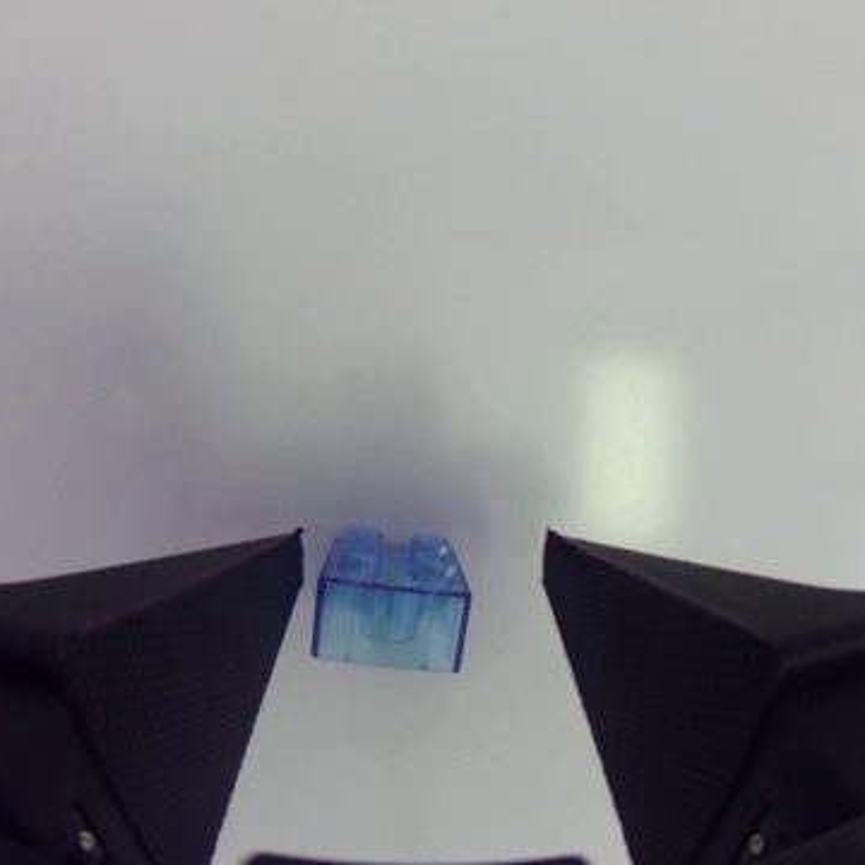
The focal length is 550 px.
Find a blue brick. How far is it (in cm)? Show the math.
Pixel: (392, 599)
Endpoints: (318, 591), (466, 608)
Apparent size = sqrt((466 - 318)^2 + (608 - 591)^2) = 149 px
Actual size: about 2.9 cm
Distance from the camera = focal length * actual size / apparent size = 550 * 2.9 / 149 = 10.7 cm
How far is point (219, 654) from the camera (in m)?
0.075
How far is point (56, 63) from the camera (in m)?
0.124
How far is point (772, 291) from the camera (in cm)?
14.0
